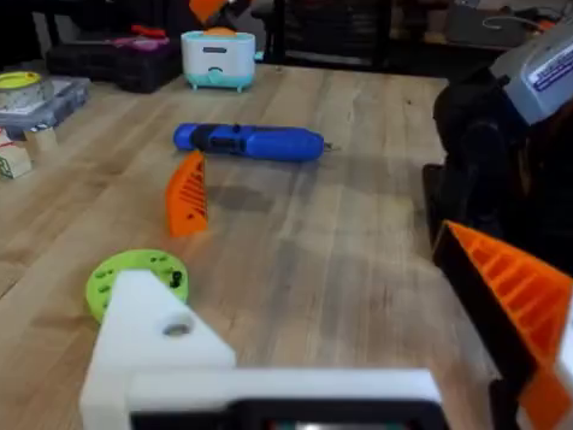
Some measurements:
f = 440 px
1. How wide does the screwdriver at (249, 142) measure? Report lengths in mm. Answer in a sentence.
Edge to edge, the screwdriver at (249, 142) spans 42 mm.
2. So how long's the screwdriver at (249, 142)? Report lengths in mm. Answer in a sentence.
The longest visible dimension of the screwdriver at (249, 142) is 207 mm.
